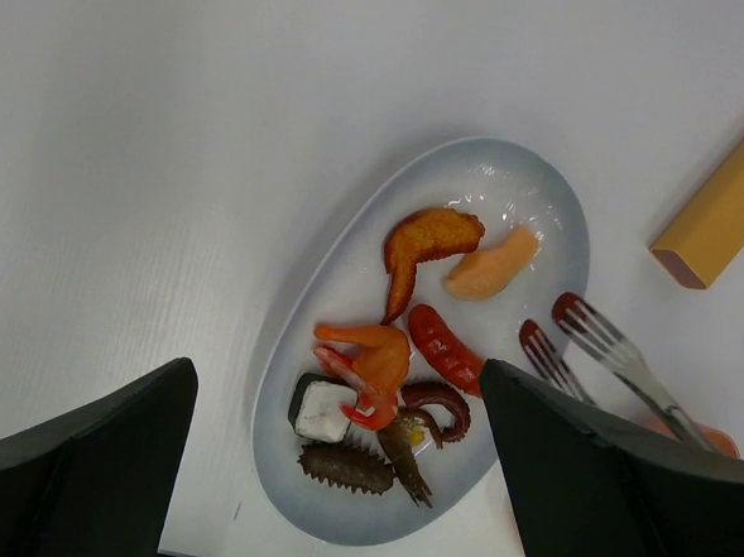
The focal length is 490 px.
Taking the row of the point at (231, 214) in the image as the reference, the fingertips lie below it.
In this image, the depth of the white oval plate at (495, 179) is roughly 14.0 inches.
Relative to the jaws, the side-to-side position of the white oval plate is 4.2 inches to the right.
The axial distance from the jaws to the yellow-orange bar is 8.4 inches.
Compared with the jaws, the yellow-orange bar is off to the right.
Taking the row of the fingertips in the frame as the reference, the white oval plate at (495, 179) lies above it.
